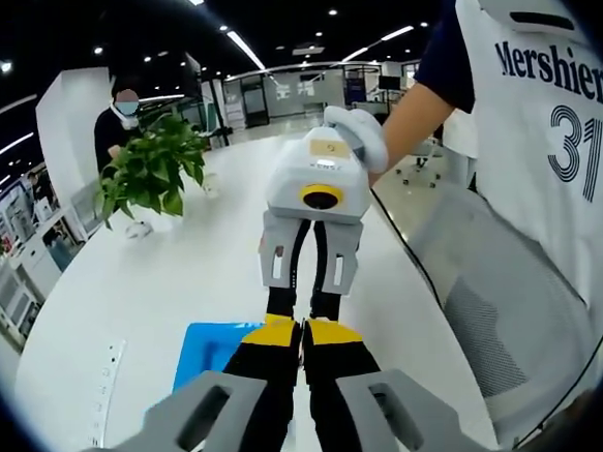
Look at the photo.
camera depth of the spot at (x=141, y=327) (centimetres) ... 30.8
the spot at (x=177, y=139) distance to camera (centimetres) ... 50.6
range to the spot at (x=333, y=246) (centimetres) ... 17.6
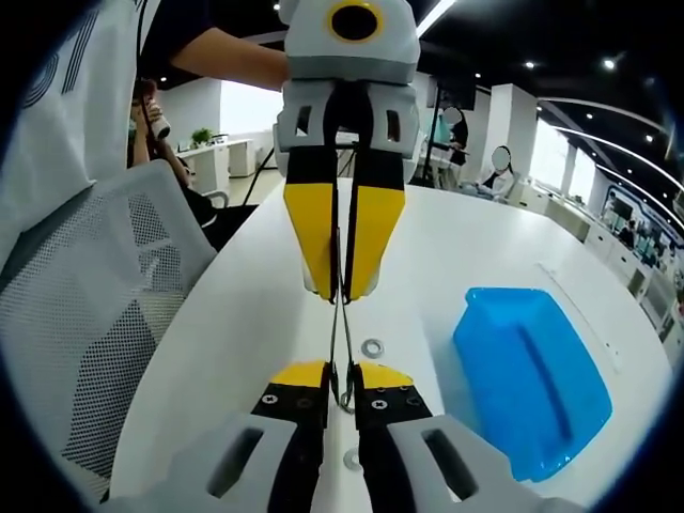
camera depth of the spot at (x=483, y=102) (centimetres) ... 300.6
the spot at (x=158, y=228) distance to camera (centimetres) ... 21.0
range to the spot at (x=320, y=99) (centimetres) ... 10.1
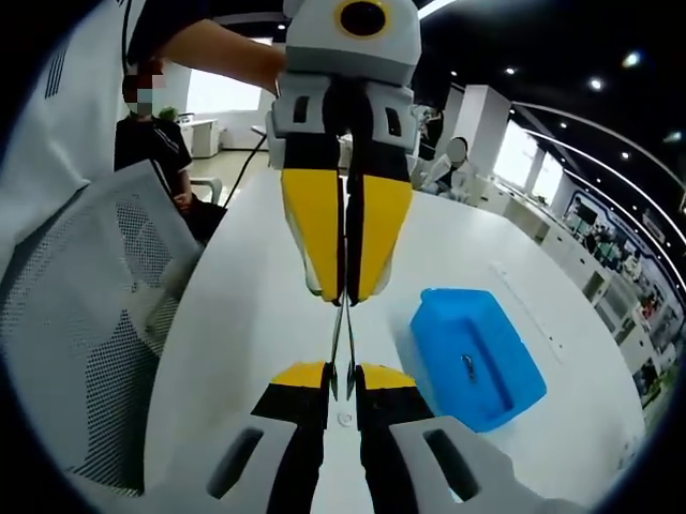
camera depth of the spot at (x=248, y=144) (centimetres) ... 372.4
the spot at (x=174, y=217) distance to camera (centimetres) ... 23.8
range to the spot at (x=259, y=328) (centimetres) ... 22.0
